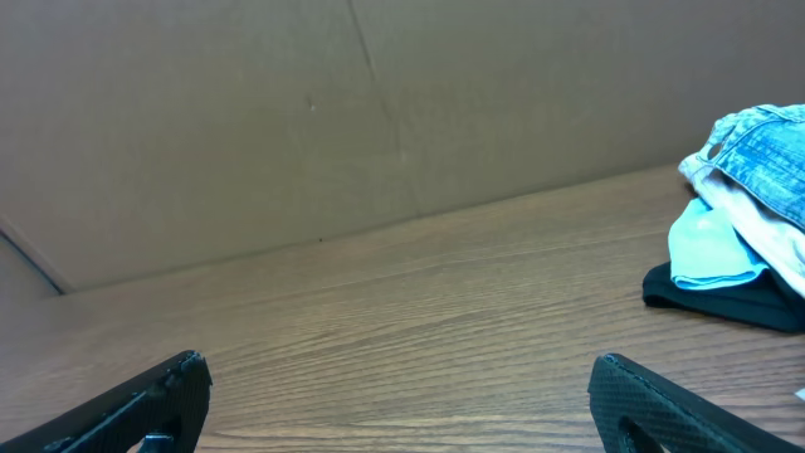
How far does the bright blue garment at <713, 259> sit to either side of the jaws? Give it in cm. Right by 24.8 cm.
Estimate the camera's range to the bright blue garment at <713, 259>. Give it in cm. 32.0 cm.
Where does the denim at <759, 134> sit, left or right, with respect to the gripper? Right.
Distance from the jaw tips to the denim at <759, 134> along the approach axis? Give it in cm. 28.4 cm.
